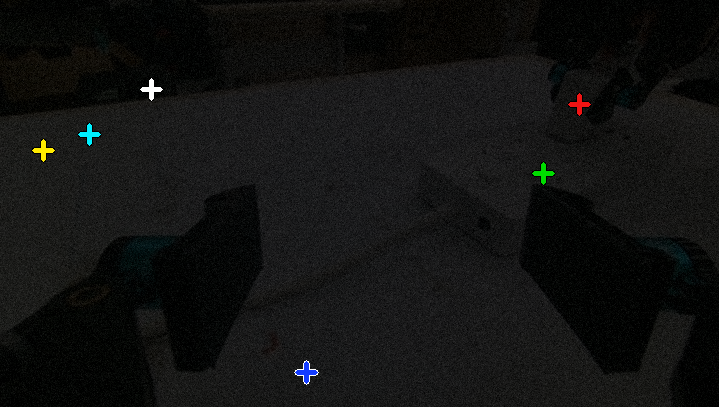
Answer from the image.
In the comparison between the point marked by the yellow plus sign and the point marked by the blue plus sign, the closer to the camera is the point marked by the blue plus sign.
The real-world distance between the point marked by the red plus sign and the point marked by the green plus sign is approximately 75 millimeters.
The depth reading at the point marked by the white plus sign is 1536 millimeters.
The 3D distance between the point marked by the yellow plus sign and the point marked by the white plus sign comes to 1417 millimeters.
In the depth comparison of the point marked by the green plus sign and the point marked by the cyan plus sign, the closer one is the point marked by the green plus sign.
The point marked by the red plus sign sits 281 millimeters from the camera.
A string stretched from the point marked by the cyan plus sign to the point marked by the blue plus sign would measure 331 millimeters.
